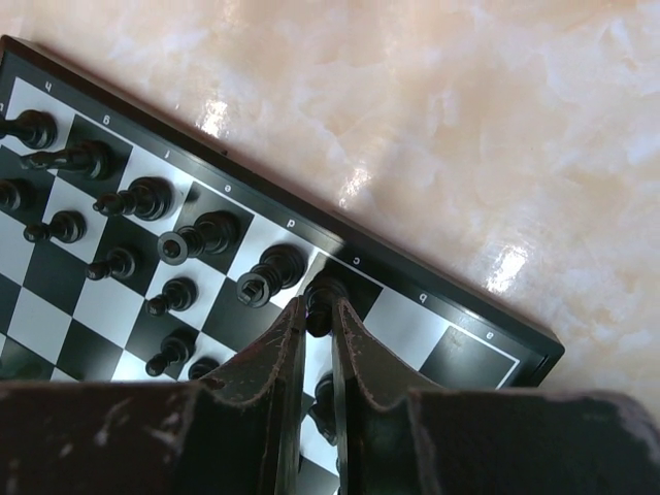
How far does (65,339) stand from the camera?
0.207m

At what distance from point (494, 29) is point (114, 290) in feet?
0.669

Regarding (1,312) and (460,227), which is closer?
(460,227)

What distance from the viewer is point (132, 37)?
0.606 feet

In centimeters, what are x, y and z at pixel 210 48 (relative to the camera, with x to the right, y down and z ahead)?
(-5.3, -9.0, 18.0)

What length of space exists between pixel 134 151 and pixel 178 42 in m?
0.053

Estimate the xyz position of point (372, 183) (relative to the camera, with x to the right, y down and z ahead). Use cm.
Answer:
(1.9, -3.0, 17.9)

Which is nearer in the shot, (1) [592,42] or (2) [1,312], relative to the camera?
(1) [592,42]

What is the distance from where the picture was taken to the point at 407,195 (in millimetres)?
178

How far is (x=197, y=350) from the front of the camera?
193 mm

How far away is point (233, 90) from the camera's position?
0.182 m

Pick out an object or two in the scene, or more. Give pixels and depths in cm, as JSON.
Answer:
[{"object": "black-and-white checkered board", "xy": [387, 278], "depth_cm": 17.0}]

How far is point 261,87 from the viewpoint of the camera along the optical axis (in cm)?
17.9

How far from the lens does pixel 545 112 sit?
0.161 meters

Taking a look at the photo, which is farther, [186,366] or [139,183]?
[186,366]

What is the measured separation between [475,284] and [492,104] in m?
0.076

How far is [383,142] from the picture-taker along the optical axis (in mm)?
175
